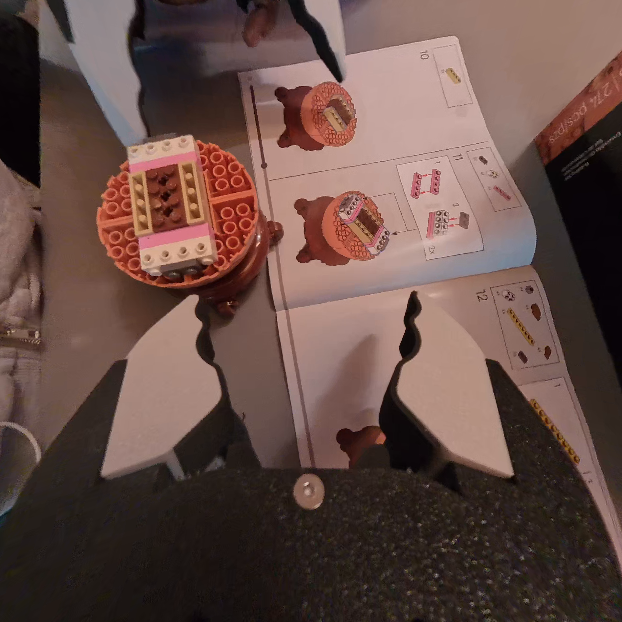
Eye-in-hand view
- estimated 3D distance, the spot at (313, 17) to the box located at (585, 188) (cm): 19.5
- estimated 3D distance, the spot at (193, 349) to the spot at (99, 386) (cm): 2.6
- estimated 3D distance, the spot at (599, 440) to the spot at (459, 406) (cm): 17.1
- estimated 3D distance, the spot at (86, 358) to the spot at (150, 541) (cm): 17.9
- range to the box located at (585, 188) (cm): 16.5
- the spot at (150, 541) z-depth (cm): 4.3
